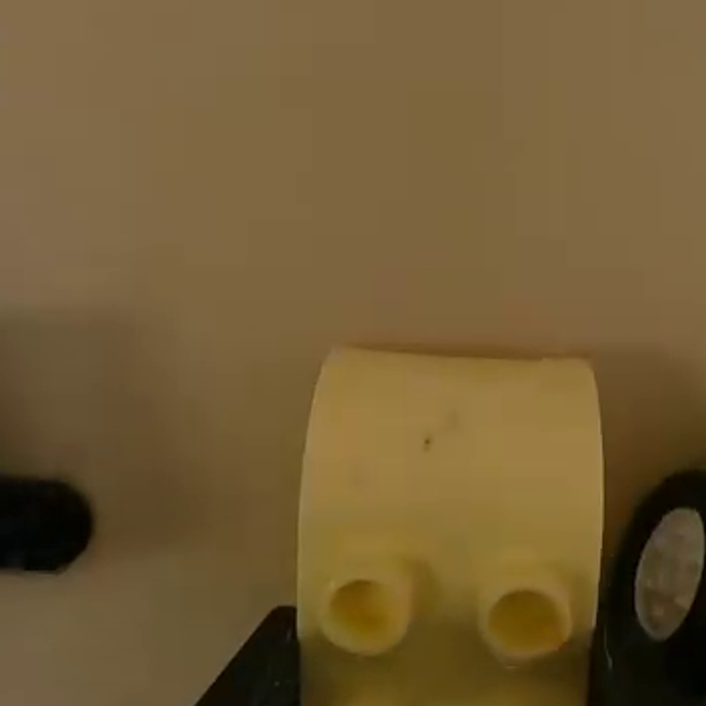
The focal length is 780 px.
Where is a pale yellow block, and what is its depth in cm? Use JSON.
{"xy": [451, 453], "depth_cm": 8.3}
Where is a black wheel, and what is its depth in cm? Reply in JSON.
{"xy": [691, 583], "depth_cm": 8.9}
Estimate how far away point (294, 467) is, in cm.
10.5
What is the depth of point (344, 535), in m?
0.082
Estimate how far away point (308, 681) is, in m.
0.084
